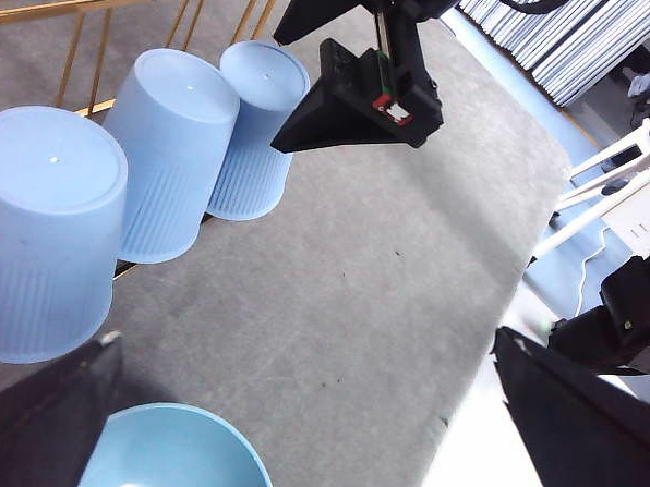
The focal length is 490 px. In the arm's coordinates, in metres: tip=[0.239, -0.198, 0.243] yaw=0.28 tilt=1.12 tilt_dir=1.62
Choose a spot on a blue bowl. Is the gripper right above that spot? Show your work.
Blue bowl: pixel (154, 443)
Going straight down, the gripper lands: below the image
Error right in the image ≈ -0.005 m
Error up in the image ≈ 0.030 m
Image right, in the arm's axes = (cos(yaw), sin(yaw)) = (cos(0.28), sin(0.28)) = (0.961, 0.276)
Image up, in the arm's axes = (-sin(yaw), cos(yaw)) = (-0.276, 0.961)
Move = error right × image right + error up × image up = -0.005 × (0.961, 0.276) + 0.030 × (-0.276, 0.961) = (-0.013, 0.027) m
New position = tip + move = (0.239, -0.198) + (-0.013, 0.027) = (0.226, -0.171) m
Distance to move = √((-0.013)² + 0.027²) = 0.030 m
Lined up (within 0.02 m)? 0.030 ≥ 0.02, so no
